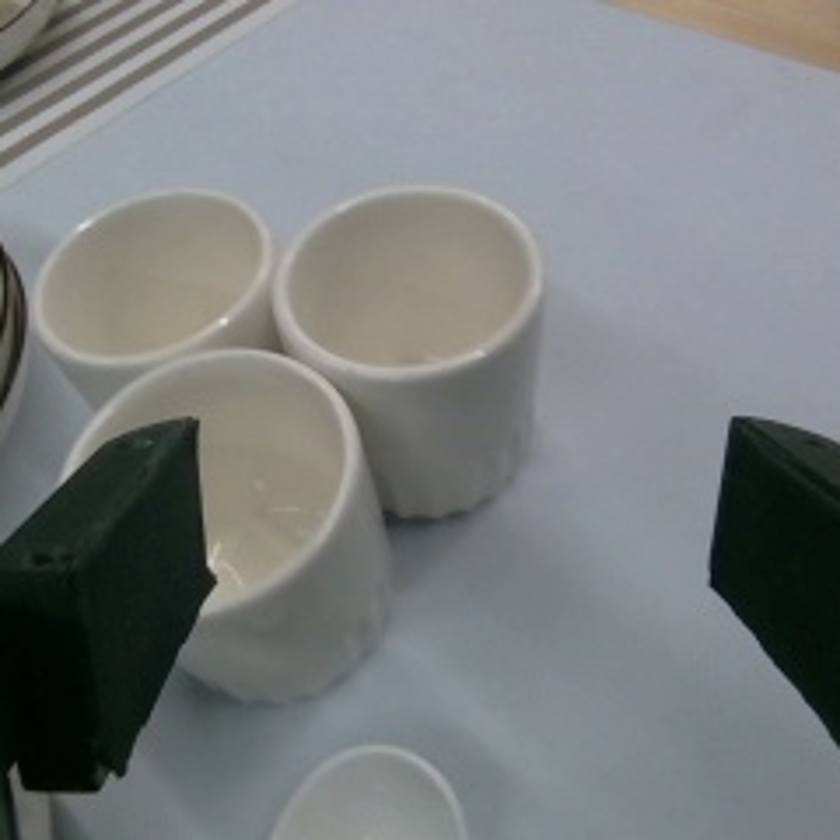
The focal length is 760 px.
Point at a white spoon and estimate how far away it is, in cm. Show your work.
Pixel: (376, 796)
Endpoints: (295, 792), (453, 792)
Apparent size = 453 − 295 = 158 px
Real size ≈ 3.4 cm
Depth = focal length × real size ÷ apparent size = 760 × 3.4 ÷ 158 = 16.4 cm
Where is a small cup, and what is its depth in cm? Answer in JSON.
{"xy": [411, 271], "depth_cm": 20.6}
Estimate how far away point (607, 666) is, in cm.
18.8
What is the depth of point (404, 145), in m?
0.32
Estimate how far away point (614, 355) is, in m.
0.24
